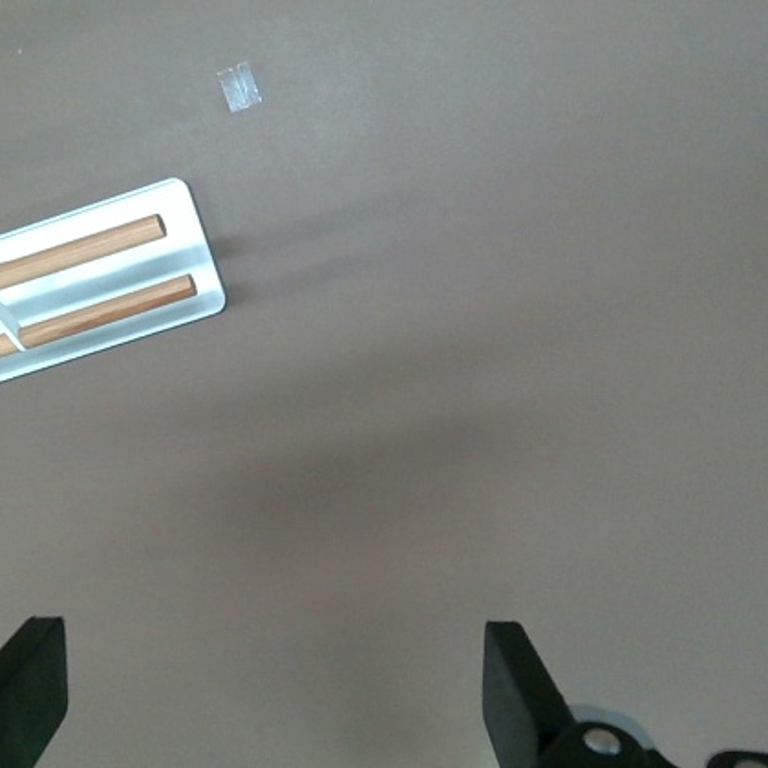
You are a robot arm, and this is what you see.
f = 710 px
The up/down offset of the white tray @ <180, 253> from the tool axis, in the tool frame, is 11.5 cm up.
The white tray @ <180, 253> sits 41.7 cm from the gripper's fingertips.
